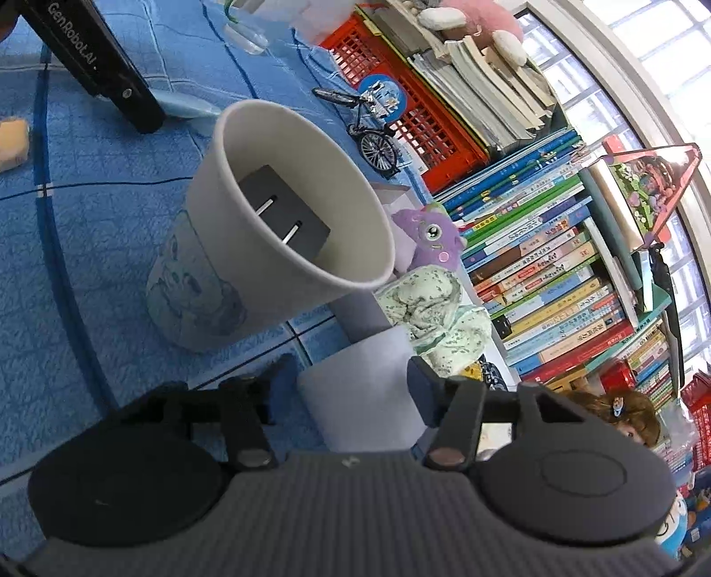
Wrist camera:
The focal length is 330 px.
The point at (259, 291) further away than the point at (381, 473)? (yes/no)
yes

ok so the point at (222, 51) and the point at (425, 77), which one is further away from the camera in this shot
the point at (425, 77)

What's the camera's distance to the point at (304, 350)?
185 millimetres

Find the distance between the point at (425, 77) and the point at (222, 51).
302 millimetres

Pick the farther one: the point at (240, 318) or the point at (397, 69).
the point at (397, 69)

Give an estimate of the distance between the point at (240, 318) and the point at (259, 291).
19 millimetres

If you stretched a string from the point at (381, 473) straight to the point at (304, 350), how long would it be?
137 millimetres

